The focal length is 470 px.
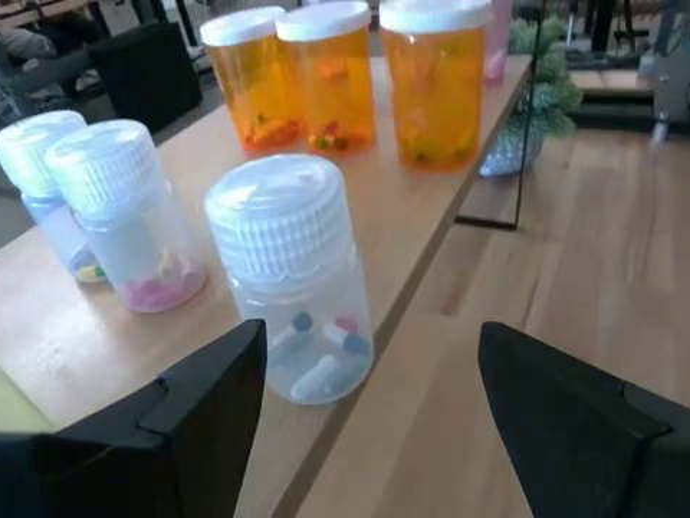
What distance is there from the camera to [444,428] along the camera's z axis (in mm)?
276

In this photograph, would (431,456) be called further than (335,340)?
Yes

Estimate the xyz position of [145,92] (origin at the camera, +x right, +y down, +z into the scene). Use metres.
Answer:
(-1.292, -1.077, 3.000)

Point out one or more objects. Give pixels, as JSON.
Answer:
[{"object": "clear bottle", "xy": [295, 274]}]

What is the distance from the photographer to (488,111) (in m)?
0.26

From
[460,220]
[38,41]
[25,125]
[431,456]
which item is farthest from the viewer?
[38,41]

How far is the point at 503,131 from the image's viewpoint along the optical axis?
420 mm

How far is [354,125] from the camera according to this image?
244mm

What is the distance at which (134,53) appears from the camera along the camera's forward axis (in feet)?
9.47

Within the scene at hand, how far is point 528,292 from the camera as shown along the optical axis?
351mm

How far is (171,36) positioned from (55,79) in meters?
0.80

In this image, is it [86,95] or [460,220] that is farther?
[86,95]

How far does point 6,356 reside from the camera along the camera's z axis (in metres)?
0.16

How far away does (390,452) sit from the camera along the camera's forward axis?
0.881 feet

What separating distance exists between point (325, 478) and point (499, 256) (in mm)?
226

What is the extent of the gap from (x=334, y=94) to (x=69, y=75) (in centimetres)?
352.8

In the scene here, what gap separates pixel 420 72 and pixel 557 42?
311mm

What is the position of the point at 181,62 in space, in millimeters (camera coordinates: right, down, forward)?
(-1139, -1369, 3232)
